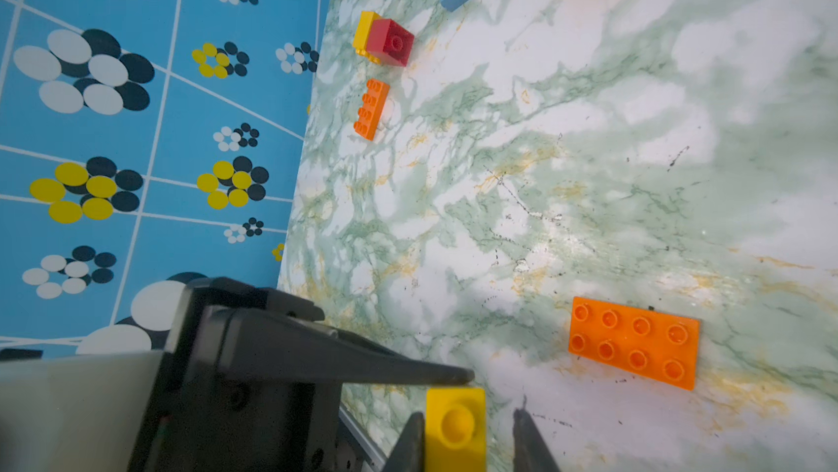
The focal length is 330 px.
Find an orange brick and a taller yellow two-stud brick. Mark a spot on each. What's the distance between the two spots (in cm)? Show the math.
Orange brick: pixel (646, 342), depth ≈ 17.2 cm
Taller yellow two-stud brick: pixel (456, 445), depth ≈ 8.1 cm
Offset in the image plane ≈ 9.8 cm
Depth offset = 17.2 − 8.1 = 9.1 cm
Distance = √(offset in the image plane² + depth offset²) = √(9.8² + 9.1²) = 13.4 cm
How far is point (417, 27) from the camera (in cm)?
36.3
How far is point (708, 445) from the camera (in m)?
0.158
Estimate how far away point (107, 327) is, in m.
0.487
